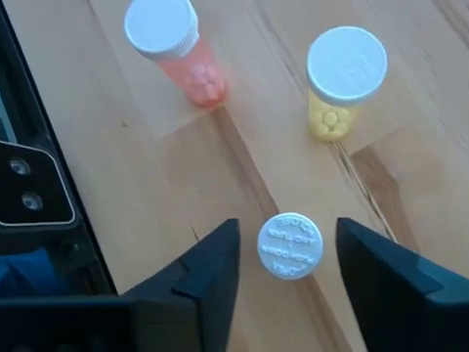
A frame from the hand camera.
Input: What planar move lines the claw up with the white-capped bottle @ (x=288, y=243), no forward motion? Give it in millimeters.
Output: Left 2 mm and down 4 mm
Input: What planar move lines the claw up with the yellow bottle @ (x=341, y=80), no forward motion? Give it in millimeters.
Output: Right 15 mm and up 49 mm
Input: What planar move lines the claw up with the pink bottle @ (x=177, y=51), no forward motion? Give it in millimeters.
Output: Left 42 mm and up 58 mm
